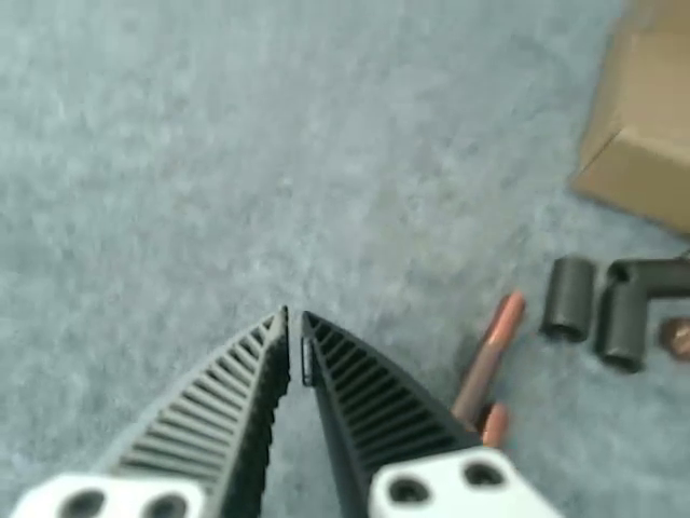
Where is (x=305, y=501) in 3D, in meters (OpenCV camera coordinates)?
(-0.013, 0.082, 0.168)

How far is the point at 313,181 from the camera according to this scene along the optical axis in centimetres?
23.2

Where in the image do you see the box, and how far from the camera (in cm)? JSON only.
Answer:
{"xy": [642, 140], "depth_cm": 20.1}

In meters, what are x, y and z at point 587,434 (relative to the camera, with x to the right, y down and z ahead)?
(0.092, 0.065, 0.185)

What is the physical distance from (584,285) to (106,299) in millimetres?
195

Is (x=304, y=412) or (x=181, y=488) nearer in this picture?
(x=181, y=488)

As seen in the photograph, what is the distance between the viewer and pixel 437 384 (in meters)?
0.189

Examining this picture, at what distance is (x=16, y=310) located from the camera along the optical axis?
195 millimetres

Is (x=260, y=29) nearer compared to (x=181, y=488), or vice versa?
(x=181, y=488)

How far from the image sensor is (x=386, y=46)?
11.08 inches

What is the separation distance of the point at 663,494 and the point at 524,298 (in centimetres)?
8.5

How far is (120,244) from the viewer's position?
0.211 m

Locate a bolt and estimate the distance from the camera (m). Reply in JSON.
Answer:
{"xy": [492, 350], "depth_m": 0.189}

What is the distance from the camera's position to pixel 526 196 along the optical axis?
236 millimetres

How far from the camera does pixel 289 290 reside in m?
0.205

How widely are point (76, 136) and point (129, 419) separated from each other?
0.469ft

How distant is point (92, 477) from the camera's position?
72mm

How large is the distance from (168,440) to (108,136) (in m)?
0.199
